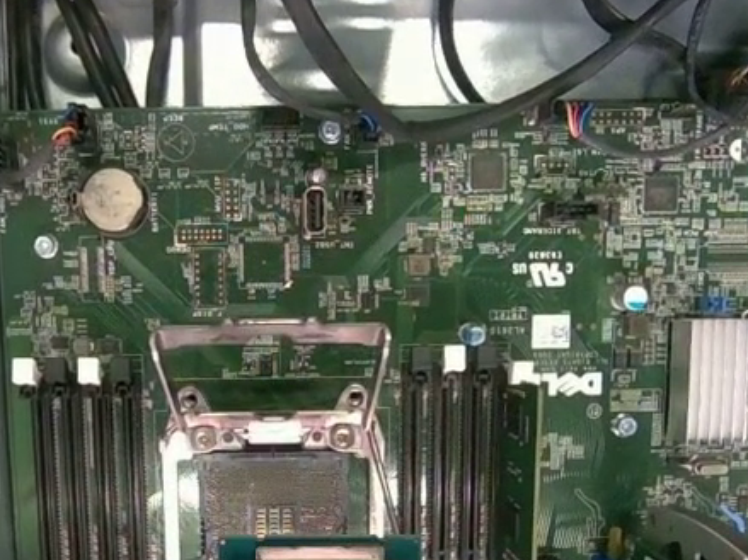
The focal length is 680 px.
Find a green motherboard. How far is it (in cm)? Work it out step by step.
Position in the image: (474, 302)
Opposite edges: (10, 404), (695, 413)
Size in pixels = √((695 - 10)² + (413 - 404)²) = 685 px
Physical size ≈ 23.0 cm
Depth = focal length · physical size / size in pixels = 680 · 23.0 / 685 = 22.8 cm
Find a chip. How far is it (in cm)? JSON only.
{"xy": [660, 186], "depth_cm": 22.5}
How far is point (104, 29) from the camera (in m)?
0.228
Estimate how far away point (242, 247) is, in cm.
22.7
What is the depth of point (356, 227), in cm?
22.6
